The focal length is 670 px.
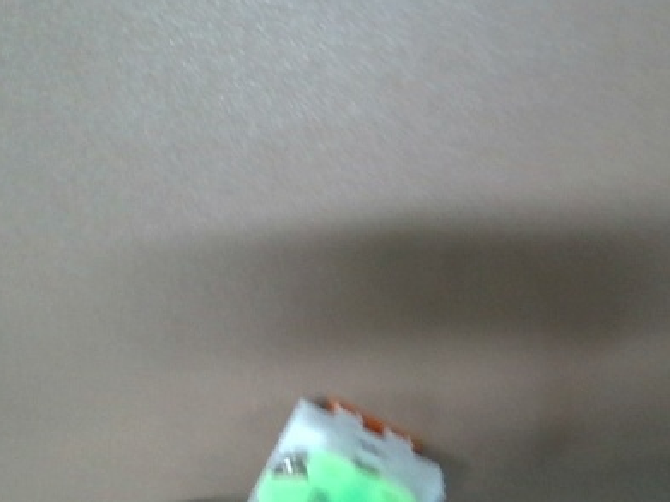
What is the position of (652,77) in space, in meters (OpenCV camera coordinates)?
(0.067, -0.037, 0.138)

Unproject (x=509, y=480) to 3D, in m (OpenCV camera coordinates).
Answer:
(0.043, 0.056, 0.155)

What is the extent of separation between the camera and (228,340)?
6.26 inches

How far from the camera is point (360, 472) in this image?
138 mm

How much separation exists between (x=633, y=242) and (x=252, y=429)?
0.326 feet

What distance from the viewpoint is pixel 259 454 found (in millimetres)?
163

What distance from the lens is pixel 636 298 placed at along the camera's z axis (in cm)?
14.5

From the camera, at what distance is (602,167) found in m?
0.142

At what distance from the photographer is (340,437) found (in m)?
0.145

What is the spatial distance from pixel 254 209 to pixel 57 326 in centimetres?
5.6

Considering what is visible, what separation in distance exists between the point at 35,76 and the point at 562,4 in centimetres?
11.5

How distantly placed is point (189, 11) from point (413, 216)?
6.5cm

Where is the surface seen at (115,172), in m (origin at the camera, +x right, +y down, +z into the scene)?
(-0.049, -0.017, 0.157)

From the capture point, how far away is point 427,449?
15.7cm

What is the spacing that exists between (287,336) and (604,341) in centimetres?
7.4

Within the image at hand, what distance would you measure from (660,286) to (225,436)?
109 mm

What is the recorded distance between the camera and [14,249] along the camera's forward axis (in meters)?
0.162

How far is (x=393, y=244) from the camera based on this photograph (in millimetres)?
151
